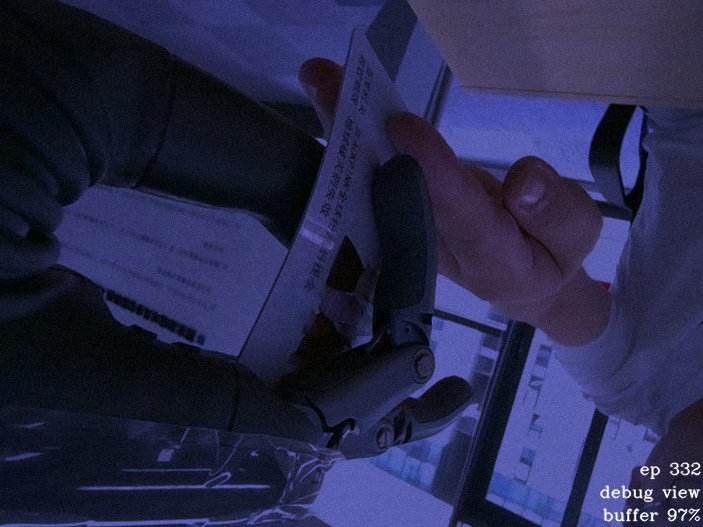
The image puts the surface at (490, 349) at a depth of 3.4 m.
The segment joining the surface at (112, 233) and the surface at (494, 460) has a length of 3.2 m.
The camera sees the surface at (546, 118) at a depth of 2.3 m.
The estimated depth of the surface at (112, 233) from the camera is 3.6 m.
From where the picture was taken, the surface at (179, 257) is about 3.3 m away.
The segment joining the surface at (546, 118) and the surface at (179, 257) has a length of 2.5 m.
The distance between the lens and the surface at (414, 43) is 1.3 m.
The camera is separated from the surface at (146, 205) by 3.5 m.
